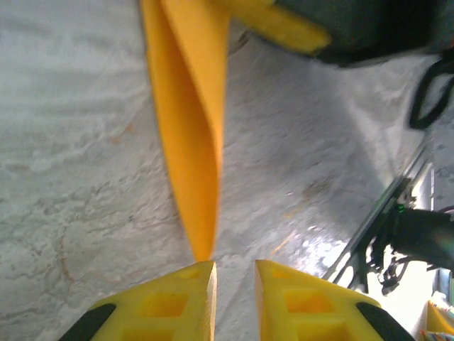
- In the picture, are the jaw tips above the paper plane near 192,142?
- no
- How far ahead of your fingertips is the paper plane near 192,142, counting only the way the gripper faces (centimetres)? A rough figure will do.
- 5 centimetres
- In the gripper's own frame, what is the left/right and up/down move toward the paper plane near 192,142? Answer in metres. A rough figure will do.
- 0.02 metres to the left, 0.03 metres up
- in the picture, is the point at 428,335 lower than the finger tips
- yes
